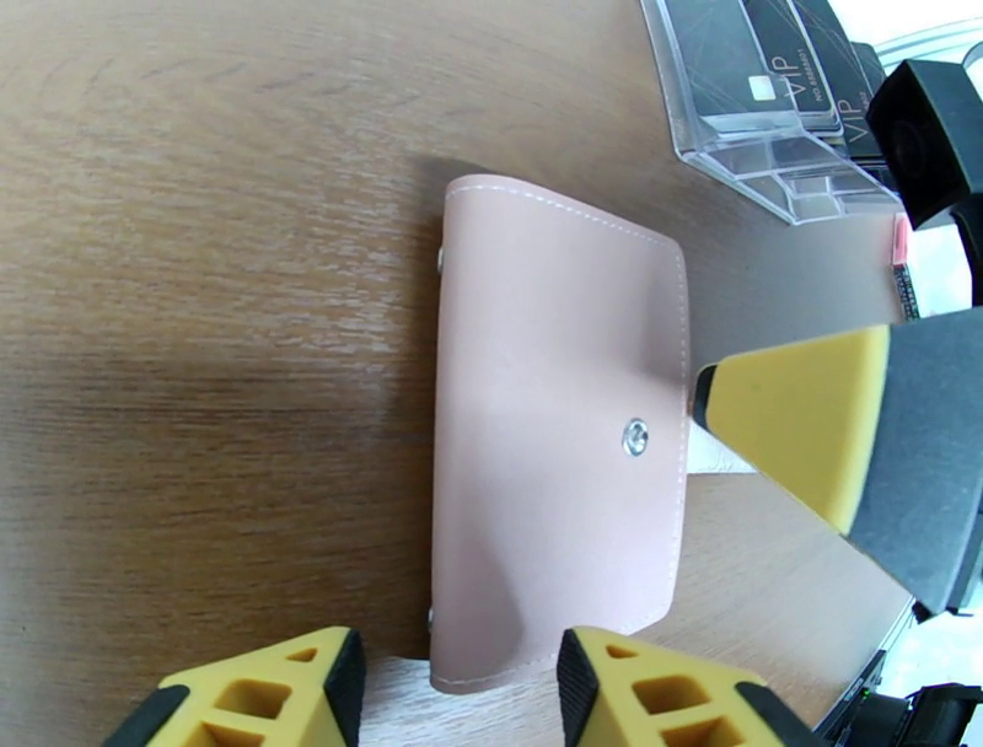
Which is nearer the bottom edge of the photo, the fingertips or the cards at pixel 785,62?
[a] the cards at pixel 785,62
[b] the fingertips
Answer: [b] the fingertips
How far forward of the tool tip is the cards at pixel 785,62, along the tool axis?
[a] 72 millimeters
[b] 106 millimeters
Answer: [b] 106 millimeters
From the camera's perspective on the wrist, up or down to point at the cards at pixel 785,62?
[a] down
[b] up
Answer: [b] up
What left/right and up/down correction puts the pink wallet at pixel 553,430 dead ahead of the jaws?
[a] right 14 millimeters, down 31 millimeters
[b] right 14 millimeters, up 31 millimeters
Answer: [b] right 14 millimeters, up 31 millimeters
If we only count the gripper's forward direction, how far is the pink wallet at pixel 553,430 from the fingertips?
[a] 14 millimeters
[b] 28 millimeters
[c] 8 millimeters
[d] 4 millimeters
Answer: [b] 28 millimeters
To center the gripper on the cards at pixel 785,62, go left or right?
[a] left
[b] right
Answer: [b] right
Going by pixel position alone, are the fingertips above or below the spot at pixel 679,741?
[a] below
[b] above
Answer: [b] above
